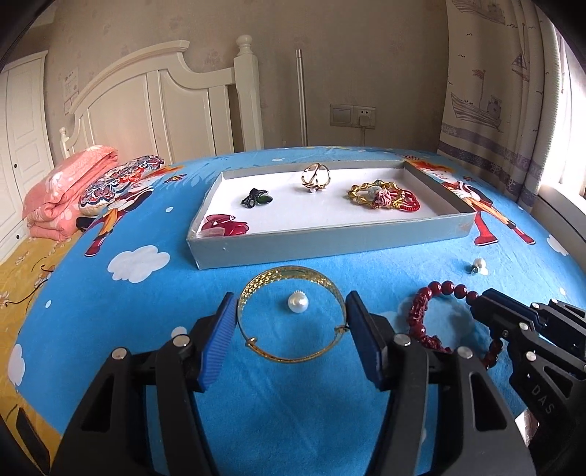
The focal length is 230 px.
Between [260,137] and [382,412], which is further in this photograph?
[260,137]

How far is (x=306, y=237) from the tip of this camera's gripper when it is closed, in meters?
0.063

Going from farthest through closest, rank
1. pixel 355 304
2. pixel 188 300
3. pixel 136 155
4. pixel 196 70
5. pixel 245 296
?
pixel 136 155
pixel 196 70
pixel 188 300
pixel 245 296
pixel 355 304

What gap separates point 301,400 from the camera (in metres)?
0.101

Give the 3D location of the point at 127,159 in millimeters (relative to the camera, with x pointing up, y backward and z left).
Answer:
(436, -910, 876)

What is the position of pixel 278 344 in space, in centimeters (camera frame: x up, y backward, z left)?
(-6.5, -13.2, 0.9)

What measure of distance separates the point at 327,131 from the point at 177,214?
710 millimetres

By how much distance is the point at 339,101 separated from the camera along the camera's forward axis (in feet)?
2.371

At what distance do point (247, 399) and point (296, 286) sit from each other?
9.2 cm

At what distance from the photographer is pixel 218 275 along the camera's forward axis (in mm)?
185

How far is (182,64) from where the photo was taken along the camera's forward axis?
63.8 cm

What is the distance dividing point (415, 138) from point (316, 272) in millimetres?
890

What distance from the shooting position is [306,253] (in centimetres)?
19.1

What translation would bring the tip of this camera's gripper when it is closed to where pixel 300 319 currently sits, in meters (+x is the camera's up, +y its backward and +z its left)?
(-0.018, -0.016, -0.006)

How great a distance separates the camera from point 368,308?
0.149 m

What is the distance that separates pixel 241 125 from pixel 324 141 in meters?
0.329

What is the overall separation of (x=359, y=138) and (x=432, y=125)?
0.323 meters

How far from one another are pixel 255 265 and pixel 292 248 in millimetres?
36

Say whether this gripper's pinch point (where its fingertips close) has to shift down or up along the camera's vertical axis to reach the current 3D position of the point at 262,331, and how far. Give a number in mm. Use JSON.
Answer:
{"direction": "down", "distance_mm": 25}

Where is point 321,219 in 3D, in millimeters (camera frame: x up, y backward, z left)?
(23, -244, -32)

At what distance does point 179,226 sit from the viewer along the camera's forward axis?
257 millimetres

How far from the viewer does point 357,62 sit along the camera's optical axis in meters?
0.618

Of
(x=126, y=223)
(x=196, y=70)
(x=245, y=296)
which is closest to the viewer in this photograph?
(x=245, y=296)

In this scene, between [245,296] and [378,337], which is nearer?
[378,337]

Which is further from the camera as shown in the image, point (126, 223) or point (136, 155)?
point (136, 155)

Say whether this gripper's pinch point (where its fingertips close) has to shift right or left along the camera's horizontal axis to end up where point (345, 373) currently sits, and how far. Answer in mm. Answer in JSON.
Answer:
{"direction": "right", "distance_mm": 31}

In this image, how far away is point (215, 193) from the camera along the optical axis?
270mm
